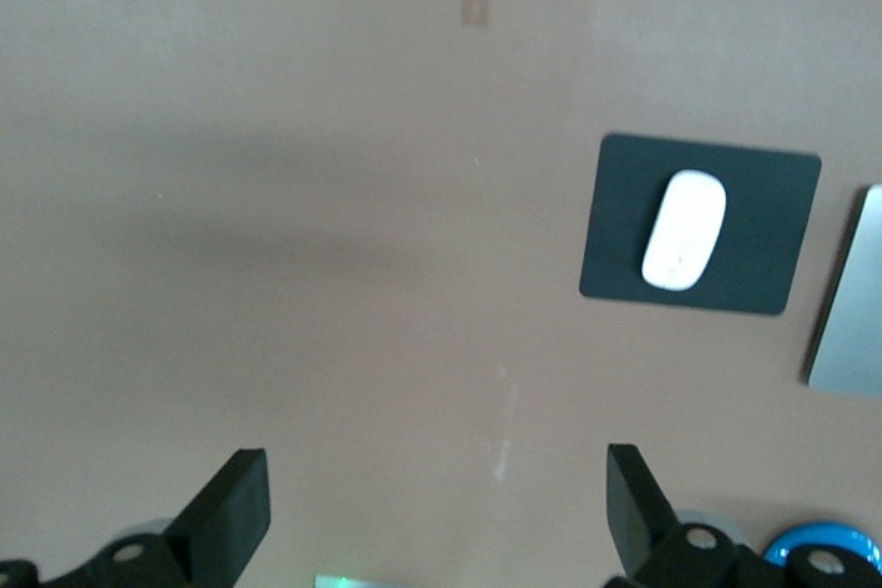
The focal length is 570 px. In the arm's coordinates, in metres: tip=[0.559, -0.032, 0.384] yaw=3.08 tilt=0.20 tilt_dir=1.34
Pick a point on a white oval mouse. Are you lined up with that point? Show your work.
White oval mouse: pixel (689, 218)
Spot straight below the gripper: (478, 191)
Gap right in the picture: about 0.195 m
Gap up in the picture: about -0.026 m
Picture right, in the arm's axes = (cos(yaw), sin(yaw)) = (cos(3.08), sin(3.08)) = (-0.998, 0.062)
Picture up, in the arm's axes = (-sin(yaw), cos(yaw)) = (-0.062, -0.998)
Move = gap right * picture right + gap up * picture up = 0.195 * (-0.998, 0.062) + (-0.026) * (-0.062, -0.998) = (-0.193, 0.038) m
New position = tip + move = (0.559, -0.032) + (-0.193, 0.038) = (0.366, 0.006) m
Distance to move = sqrt((-0.193)^2 + 0.038^2) = 0.197 m
Lined up (within 0.02 m)? 0.197 >= 0.02, so no
